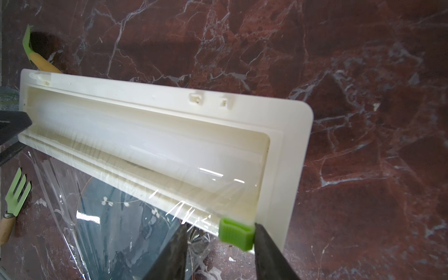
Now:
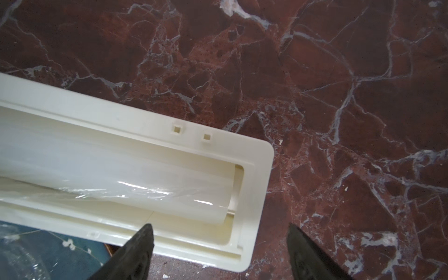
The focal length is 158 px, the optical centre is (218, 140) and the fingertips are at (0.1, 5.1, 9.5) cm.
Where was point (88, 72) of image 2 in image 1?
[160, 74]
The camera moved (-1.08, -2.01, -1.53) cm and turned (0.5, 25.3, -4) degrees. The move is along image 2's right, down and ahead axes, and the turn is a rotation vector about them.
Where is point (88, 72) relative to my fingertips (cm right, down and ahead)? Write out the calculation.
Same point in image 1: (160, 74)
Lens distortion: small
Without the rotation = (160, 74) rotated by (-0.5, -25.3, 4) degrees = (66, 46)
Parallax in y = 46 - 72 = -26 px
Pixels from centre = 46 - 140 = -94 px
Depth = (focal length * move down - pixels from centre * move ahead) / parallax = (158 * (-2.01) - (-94) * (-1.53)) / (-26) = (-317.58 - 143.82) / (-26) = -461.4 / (-26) = 17.7 cm
Right of the camera: about -14.7 cm
Down from the camera: about -7.2 cm
From the fingertips = (right, down, depth) - fingertips = (-14.7, -7.2, 17.7) - (0.1, 5.1, 9.5) = (-14.8, -12.3, 8.2) cm
Between the fingers? no
